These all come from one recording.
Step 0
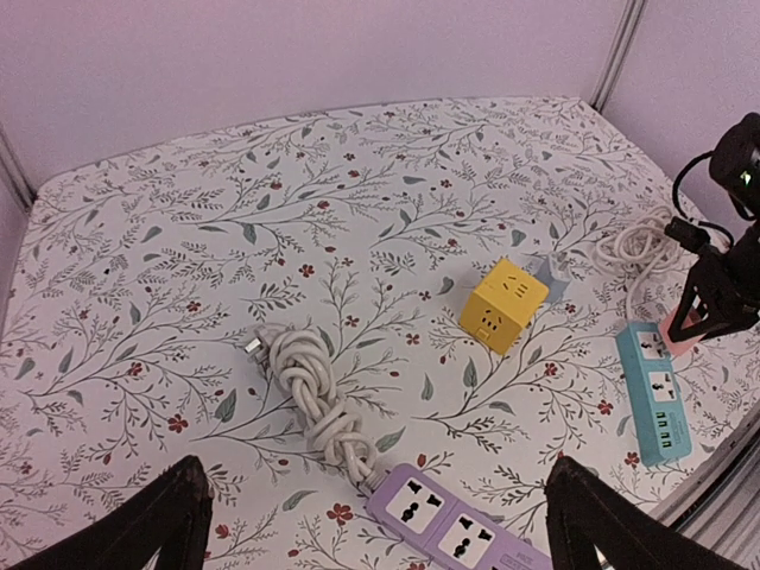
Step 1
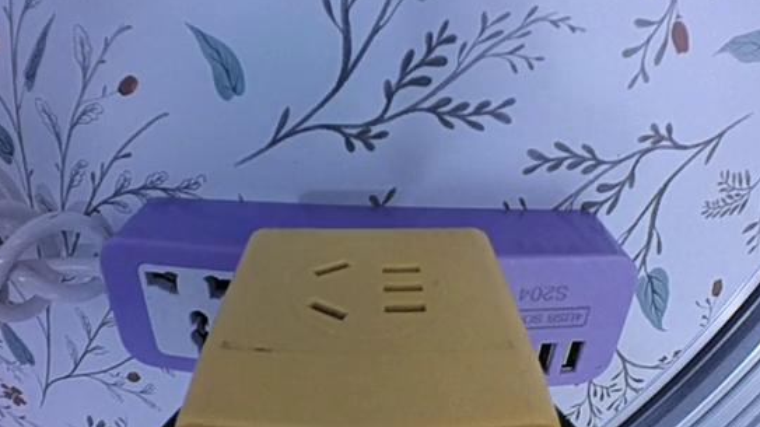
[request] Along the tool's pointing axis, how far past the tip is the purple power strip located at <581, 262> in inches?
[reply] approx. 1.4in
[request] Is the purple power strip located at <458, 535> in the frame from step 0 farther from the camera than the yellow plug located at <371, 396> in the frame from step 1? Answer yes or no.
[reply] yes
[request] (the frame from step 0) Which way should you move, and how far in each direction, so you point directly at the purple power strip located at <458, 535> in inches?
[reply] right 2.4in, down 7.7in
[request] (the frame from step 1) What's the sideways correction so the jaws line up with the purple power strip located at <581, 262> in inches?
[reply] right 2.3in
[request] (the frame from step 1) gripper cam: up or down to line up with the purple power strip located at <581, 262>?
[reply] up
